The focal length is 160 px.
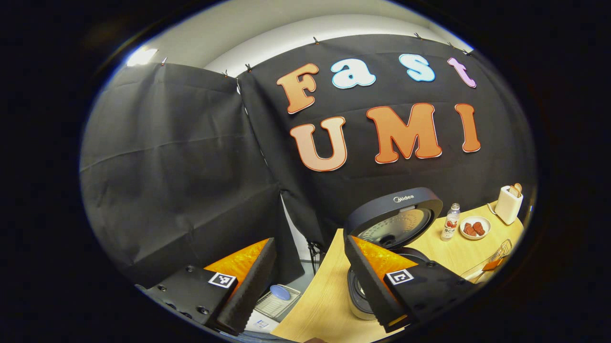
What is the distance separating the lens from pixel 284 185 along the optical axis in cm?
104.4

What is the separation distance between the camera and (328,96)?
72.0 centimetres

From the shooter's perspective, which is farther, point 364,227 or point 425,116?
point 425,116

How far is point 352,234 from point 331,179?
0.63 meters

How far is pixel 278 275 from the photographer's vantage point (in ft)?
3.21

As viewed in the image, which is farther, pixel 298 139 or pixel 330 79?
pixel 298 139

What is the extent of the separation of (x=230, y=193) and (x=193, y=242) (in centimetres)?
34.1

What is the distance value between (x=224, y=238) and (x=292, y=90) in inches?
38.19

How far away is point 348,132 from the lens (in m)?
0.73

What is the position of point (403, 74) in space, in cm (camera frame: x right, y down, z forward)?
(49.3, -56.1, 49.7)

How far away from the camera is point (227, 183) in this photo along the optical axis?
27.03 inches

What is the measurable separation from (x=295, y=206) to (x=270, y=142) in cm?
54.6

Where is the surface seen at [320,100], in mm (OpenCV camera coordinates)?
(81, -442, 748)

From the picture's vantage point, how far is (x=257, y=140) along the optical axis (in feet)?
3.31

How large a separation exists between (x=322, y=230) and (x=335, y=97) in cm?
106.9

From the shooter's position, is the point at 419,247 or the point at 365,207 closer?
the point at 365,207

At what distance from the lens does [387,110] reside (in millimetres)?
606

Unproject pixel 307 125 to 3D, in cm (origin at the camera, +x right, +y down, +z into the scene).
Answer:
(1.1, -29.9, 82.7)

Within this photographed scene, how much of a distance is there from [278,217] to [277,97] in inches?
35.84

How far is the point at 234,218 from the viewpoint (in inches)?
25.65

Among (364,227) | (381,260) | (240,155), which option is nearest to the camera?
(381,260)

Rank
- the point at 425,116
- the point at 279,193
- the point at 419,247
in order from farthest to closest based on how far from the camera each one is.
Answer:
1. the point at 279,193
2. the point at 425,116
3. the point at 419,247

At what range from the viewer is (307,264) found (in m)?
1.27
